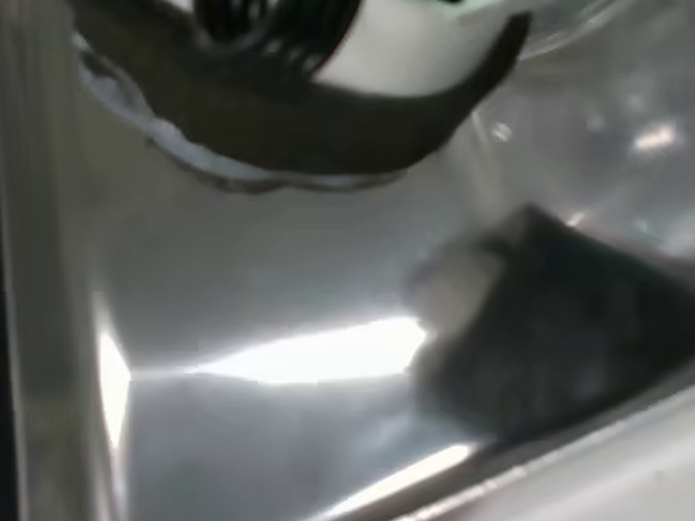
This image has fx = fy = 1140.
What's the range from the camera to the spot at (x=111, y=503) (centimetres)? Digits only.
13.7
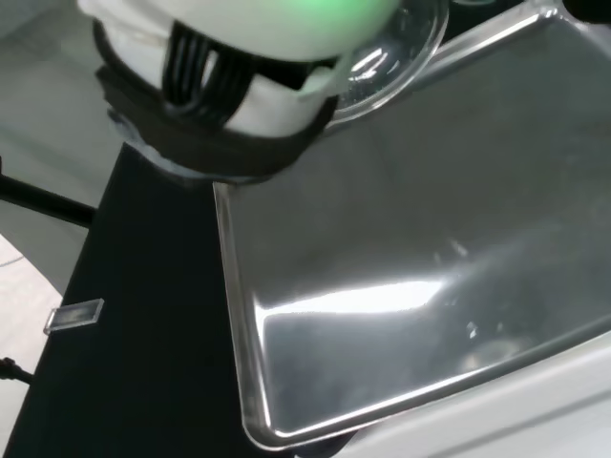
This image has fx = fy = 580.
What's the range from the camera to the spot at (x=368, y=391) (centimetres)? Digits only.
19.4
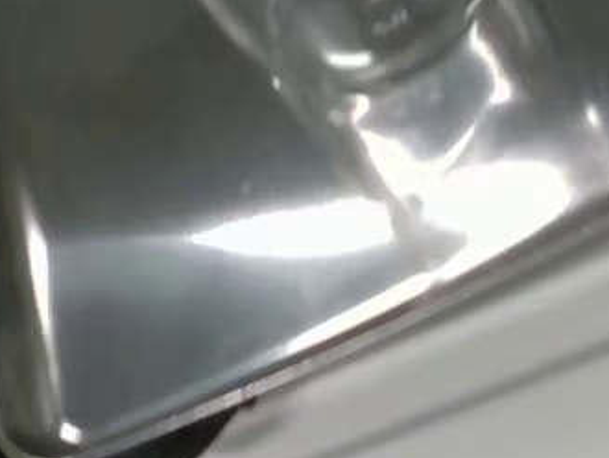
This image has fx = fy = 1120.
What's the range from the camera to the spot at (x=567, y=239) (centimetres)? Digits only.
16.6
